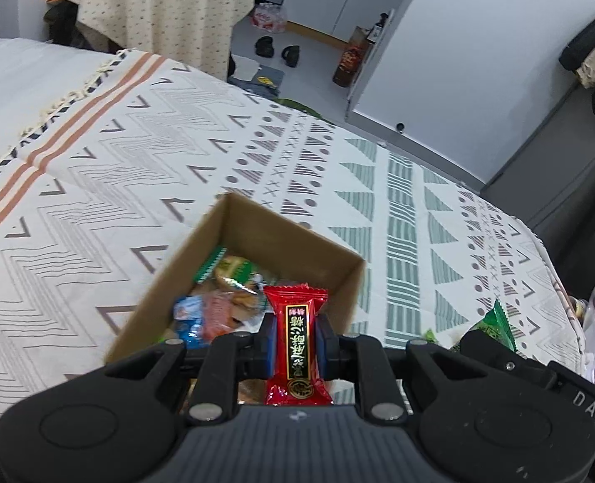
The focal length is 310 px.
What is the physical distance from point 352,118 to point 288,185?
122.8 cm

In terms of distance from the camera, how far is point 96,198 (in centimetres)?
35.1

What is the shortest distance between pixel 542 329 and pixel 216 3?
3.562 feet

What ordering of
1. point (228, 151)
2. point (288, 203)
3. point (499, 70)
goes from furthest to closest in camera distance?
point (499, 70) → point (228, 151) → point (288, 203)

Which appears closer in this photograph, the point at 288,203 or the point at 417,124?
the point at 288,203

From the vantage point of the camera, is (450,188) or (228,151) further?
(450,188)

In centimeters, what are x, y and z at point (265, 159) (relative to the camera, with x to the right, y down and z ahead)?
(-5.3, -13.6, 50.0)

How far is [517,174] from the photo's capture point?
1.335 metres

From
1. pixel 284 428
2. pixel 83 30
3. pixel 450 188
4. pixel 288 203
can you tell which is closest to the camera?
pixel 284 428

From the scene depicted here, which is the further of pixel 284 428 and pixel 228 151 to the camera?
pixel 228 151

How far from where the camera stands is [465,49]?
1070mm

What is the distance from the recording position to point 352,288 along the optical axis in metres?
0.281

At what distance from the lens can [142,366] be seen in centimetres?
8.1

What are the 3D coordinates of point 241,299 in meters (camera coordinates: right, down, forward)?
(-0.057, 0.059, 0.310)

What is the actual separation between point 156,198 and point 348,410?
389 millimetres

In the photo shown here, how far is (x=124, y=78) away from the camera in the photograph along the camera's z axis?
1.680ft

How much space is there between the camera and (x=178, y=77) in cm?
55.5

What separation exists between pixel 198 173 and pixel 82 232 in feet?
0.624

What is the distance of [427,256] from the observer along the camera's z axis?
479 millimetres

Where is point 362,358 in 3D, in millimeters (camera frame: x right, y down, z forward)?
(19, 34, 85)

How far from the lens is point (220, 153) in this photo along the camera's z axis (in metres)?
0.481

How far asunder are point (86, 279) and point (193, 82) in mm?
467

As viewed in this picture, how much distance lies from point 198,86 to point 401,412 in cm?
65.8
